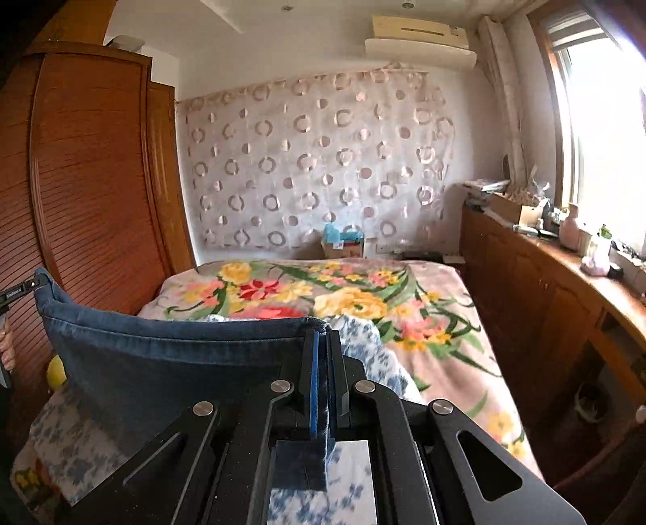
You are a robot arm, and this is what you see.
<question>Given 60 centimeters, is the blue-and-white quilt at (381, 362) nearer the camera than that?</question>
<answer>yes</answer>
